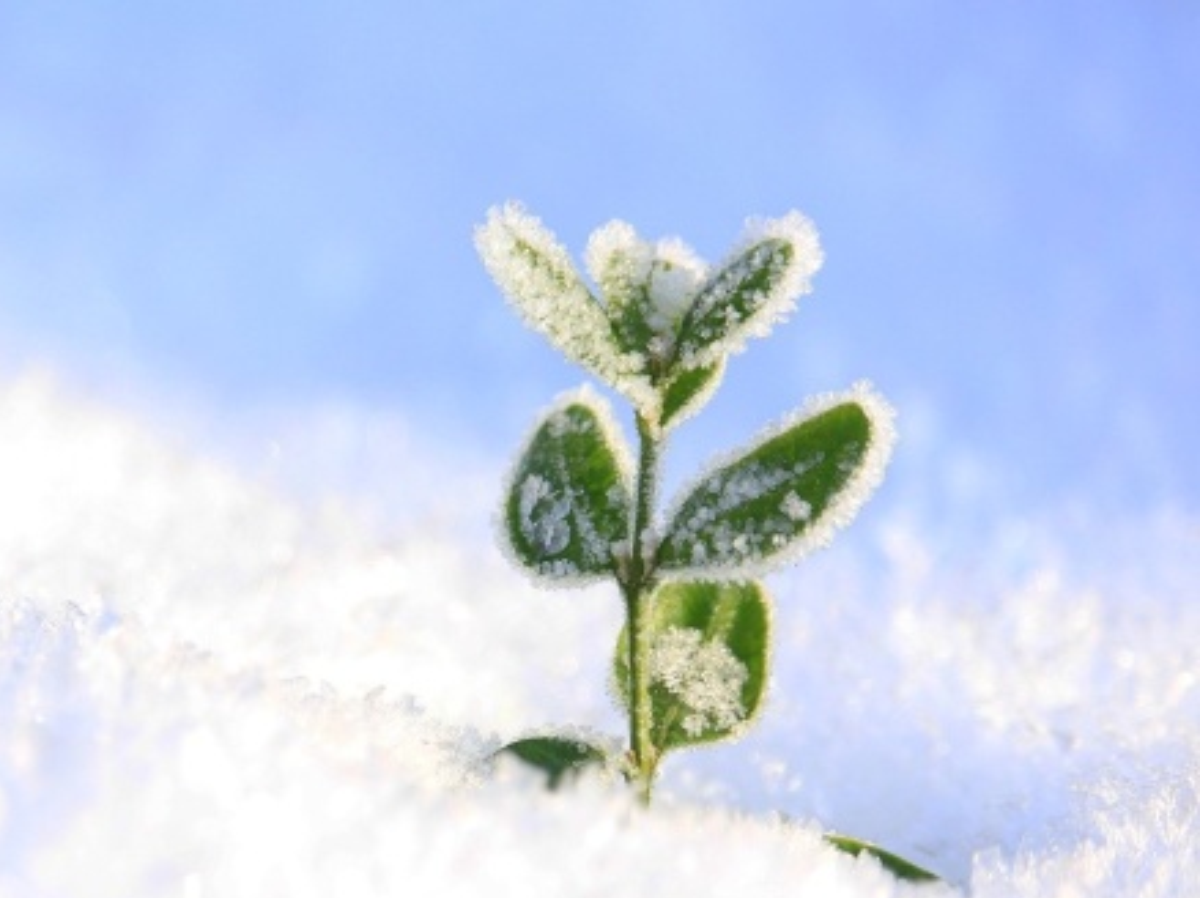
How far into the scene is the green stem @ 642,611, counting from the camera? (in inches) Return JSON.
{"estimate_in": 9.4}
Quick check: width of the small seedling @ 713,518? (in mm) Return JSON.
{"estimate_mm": 28}
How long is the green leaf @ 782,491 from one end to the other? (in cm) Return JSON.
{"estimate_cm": 2.0}
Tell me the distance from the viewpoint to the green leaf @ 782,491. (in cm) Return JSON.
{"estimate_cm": 23.3}
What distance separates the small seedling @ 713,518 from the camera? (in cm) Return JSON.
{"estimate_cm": 23.4}
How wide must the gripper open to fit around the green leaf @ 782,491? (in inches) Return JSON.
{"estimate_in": 0.3}
